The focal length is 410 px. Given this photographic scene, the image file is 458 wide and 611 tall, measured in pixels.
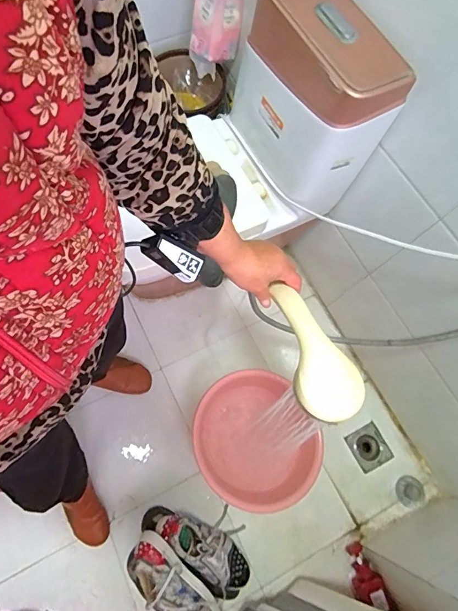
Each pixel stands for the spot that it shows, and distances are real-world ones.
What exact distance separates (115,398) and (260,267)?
0.851 m

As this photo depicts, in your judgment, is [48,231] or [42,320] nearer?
[48,231]

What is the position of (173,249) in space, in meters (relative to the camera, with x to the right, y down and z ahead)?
(-0.060, -0.059, 0.418)

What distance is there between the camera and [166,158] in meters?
0.335

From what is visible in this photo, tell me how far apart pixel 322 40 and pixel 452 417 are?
906 mm

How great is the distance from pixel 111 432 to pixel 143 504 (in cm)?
20.3

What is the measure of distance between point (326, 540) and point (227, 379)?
1.611 feet

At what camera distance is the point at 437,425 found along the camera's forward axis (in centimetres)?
117.6

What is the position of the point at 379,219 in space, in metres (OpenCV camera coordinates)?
(0.338, -0.205, 0.975)

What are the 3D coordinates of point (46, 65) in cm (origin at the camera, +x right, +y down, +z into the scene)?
(-6.3, -8.3, 12.6)

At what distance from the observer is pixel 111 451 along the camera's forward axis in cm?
117.8

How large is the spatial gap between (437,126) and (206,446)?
0.942 meters

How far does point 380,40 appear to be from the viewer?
0.729 m

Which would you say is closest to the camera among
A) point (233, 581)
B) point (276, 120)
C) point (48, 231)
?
point (48, 231)

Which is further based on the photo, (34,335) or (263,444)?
(263,444)

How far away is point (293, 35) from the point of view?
72.2 centimetres

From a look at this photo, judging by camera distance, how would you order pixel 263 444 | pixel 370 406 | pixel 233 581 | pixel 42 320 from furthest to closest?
pixel 370 406 → pixel 263 444 → pixel 233 581 → pixel 42 320

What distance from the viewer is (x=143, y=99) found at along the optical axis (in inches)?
9.95

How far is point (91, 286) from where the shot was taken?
233 mm

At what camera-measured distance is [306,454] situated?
3.844ft

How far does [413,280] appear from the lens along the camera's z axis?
1.007 m

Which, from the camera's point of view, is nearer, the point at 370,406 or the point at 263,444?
the point at 263,444

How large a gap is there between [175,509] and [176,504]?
1.2 centimetres
